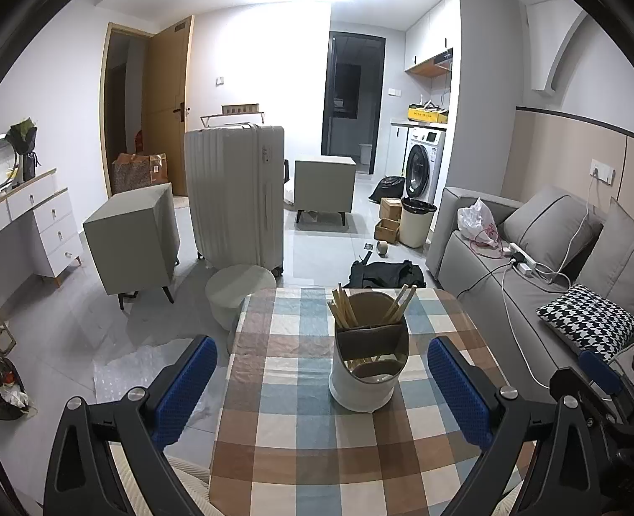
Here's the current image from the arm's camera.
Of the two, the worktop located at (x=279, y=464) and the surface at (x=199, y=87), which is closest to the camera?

The worktop located at (x=279, y=464)

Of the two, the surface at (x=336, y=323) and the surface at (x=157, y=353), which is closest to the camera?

The surface at (x=336, y=323)

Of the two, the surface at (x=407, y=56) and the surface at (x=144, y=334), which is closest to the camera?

The surface at (x=144, y=334)

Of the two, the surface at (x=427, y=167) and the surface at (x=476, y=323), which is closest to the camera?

The surface at (x=476, y=323)

